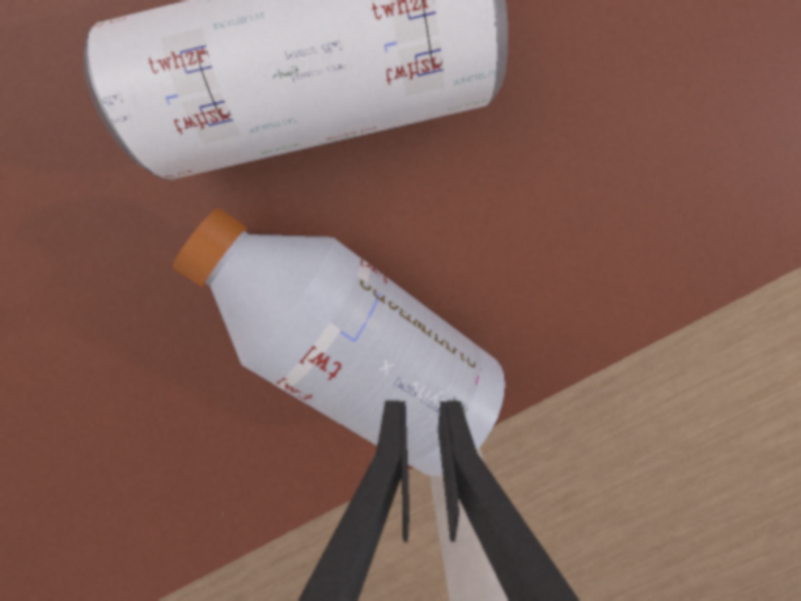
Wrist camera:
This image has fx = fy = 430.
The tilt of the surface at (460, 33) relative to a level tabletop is 8°.
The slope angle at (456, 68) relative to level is 28°.
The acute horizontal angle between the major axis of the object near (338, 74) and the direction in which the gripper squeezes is 13°.
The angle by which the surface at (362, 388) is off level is 2°.
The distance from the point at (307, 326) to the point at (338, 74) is 8.5cm.
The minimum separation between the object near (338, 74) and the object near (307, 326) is 1.4cm.
